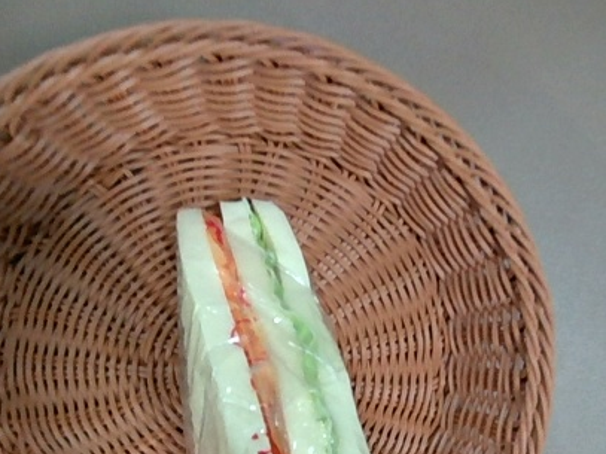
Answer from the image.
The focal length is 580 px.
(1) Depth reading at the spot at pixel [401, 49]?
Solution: 30 cm
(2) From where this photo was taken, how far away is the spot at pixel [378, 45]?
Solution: 30 cm
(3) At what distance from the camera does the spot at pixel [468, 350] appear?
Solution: 28 cm
